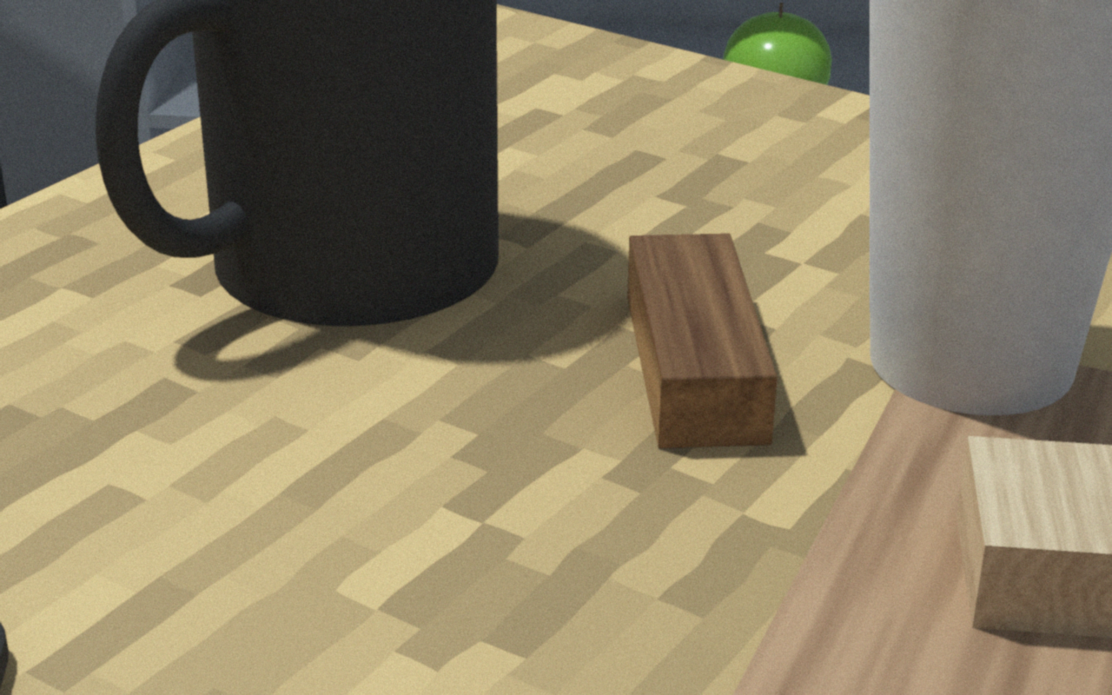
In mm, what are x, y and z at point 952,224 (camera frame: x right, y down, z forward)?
(89, -28, 414)

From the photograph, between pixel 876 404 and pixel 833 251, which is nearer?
pixel 876 404

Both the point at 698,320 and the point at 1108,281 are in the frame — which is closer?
the point at 698,320

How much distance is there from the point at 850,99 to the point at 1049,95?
0.222 m

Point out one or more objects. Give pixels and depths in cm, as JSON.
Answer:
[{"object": "mug", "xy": [323, 151], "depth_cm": 45.1}]

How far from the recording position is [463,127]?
1.525 feet

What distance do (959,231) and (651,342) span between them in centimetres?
7.5

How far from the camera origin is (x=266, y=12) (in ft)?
1.431

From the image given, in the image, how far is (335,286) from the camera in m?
0.470

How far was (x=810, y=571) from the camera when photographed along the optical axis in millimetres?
387

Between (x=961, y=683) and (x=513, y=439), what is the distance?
0.405 feet

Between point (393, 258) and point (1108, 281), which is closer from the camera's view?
point (393, 258)

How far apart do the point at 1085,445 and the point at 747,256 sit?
5.57 inches

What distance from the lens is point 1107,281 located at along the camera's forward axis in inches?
19.72

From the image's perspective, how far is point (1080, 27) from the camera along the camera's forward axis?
0.381m

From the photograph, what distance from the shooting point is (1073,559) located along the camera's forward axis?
360mm

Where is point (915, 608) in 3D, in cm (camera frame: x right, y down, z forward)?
(7.3, 5.3, 37.6)

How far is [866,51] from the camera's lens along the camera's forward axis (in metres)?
1.415
